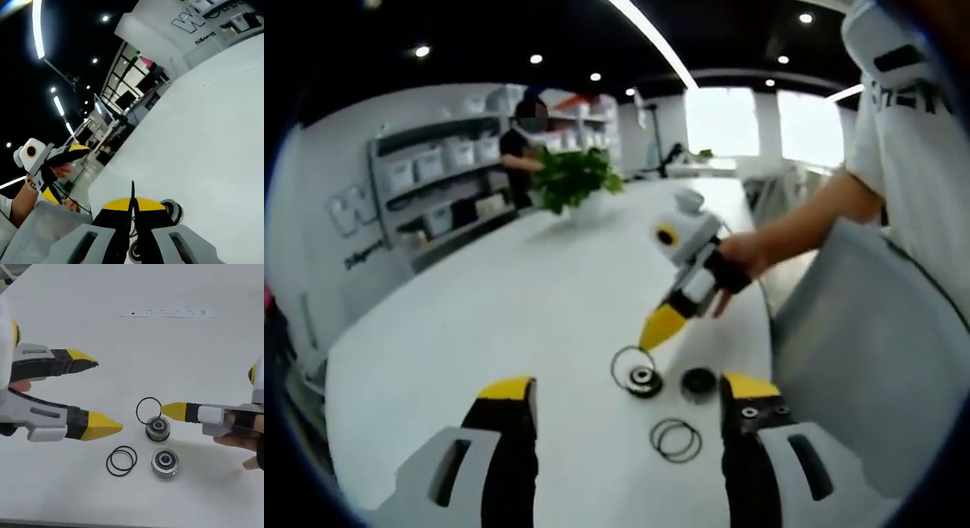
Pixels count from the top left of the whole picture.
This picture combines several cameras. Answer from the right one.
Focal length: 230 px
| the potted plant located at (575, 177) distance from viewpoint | 74.9cm. |
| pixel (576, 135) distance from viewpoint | 314.8cm. |
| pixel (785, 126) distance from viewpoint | 328.5cm. |
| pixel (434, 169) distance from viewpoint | 138.2cm. |
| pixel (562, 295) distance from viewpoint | 46.2cm. |
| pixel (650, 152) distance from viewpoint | 194.8cm. |
